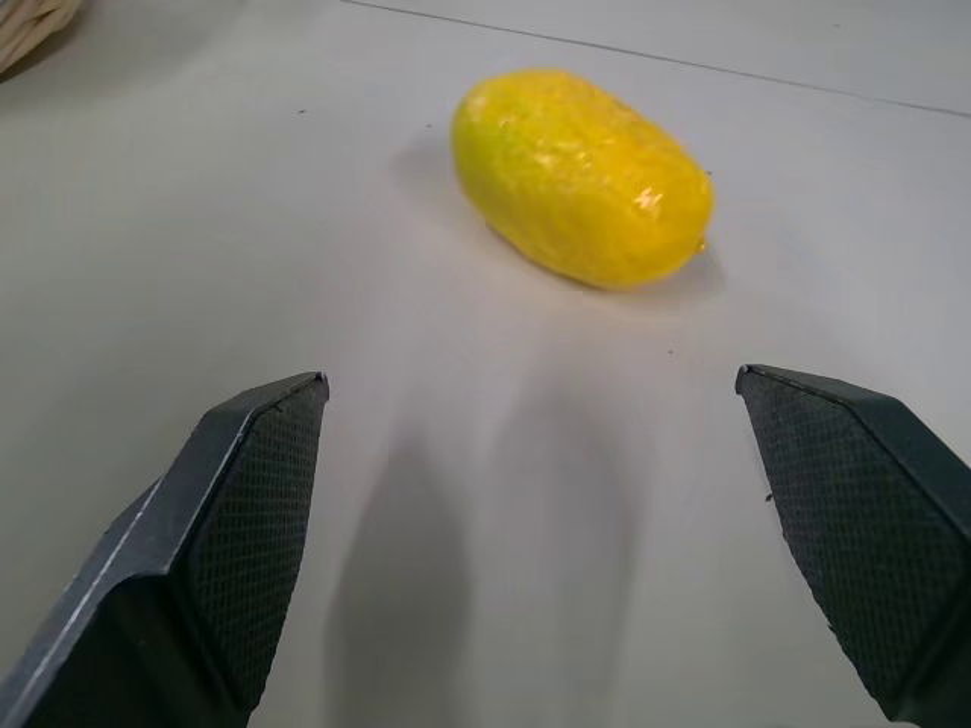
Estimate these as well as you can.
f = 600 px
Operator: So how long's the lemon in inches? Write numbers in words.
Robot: Three inches.
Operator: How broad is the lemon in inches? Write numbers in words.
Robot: Two inches.
